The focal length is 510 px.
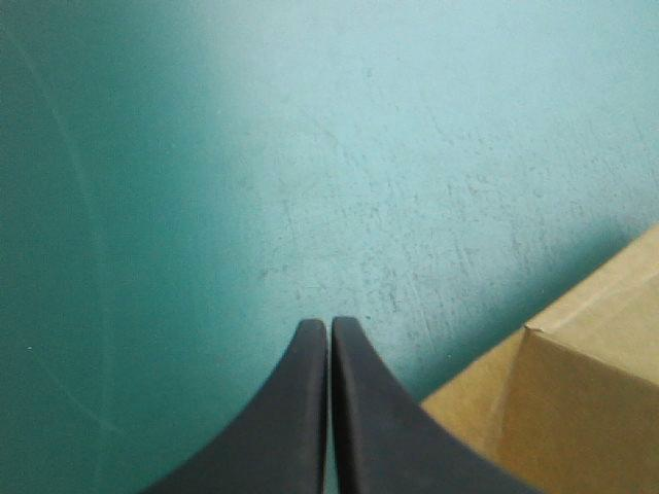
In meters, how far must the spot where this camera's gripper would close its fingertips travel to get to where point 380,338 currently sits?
0.296

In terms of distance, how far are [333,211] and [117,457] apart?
0.802 feet

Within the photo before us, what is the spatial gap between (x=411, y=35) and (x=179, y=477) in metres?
0.514

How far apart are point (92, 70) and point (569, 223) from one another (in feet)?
1.480

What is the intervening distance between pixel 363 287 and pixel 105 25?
0.343 metres

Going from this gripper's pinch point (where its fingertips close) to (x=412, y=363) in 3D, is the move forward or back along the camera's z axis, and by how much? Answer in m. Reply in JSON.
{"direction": "forward", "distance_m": 0.282}

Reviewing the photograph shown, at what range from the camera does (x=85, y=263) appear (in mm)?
404

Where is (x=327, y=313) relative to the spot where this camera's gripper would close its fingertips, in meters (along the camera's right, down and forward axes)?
(0.001, 0.042, 0.289)

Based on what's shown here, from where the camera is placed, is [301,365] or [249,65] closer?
[301,365]

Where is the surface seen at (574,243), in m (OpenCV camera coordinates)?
(0.219, 0.019, 0.453)

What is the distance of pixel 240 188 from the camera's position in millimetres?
439

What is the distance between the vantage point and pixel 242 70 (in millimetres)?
481

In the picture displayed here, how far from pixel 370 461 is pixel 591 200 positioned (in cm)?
47.3

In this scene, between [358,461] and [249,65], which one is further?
[249,65]

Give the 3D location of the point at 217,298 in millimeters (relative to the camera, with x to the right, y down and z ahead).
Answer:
(-85, 61, 405)

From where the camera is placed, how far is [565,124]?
1.627 feet

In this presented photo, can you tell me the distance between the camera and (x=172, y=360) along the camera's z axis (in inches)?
15.17

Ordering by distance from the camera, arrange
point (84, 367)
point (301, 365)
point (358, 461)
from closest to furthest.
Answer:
point (358, 461)
point (301, 365)
point (84, 367)

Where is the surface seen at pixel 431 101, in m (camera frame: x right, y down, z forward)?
(0.102, -0.116, 0.490)

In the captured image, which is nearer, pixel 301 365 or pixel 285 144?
pixel 301 365

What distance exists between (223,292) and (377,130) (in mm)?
203

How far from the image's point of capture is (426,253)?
0.436 meters

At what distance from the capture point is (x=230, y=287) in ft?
1.340

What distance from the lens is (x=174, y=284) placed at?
1.329 ft

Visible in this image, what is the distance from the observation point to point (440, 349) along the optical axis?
1.339ft

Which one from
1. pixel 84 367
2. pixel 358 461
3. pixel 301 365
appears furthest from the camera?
pixel 84 367

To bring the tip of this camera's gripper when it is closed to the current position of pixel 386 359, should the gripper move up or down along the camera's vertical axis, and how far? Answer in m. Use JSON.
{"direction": "down", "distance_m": 0.077}
